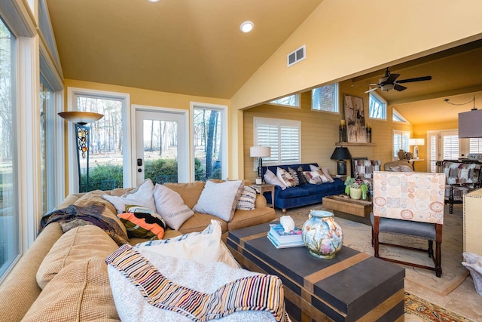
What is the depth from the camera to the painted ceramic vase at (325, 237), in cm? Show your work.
Edges: (322, 210), (322, 258)
Real size across the view ≈ 31.1 cm
Size in the image = 258 - 210 = 48 px
Focal length ≈ 230 px
Distance = focal length · real size / size in the image = 230 · 31.1 / 48 = 149.0 cm
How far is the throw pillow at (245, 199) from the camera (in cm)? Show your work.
Edges: (246, 185), (246, 210)
Real size across the view ≈ 31.9 cm
Size in the image = 210 - 185 = 25 px
Distance = focal length · real size / size in the image = 230 · 31.9 / 25 = 293.5 cm
